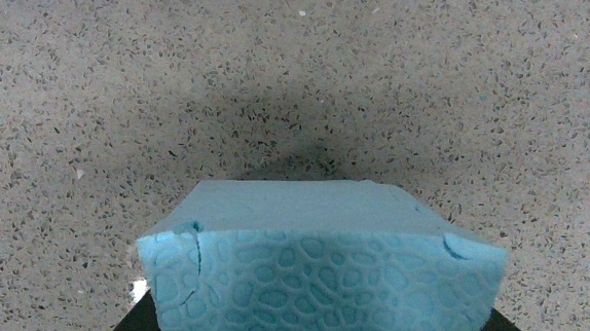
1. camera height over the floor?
0.189 metres
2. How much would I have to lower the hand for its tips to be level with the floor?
0.088 metres
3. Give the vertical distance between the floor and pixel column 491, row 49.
0.000 metres
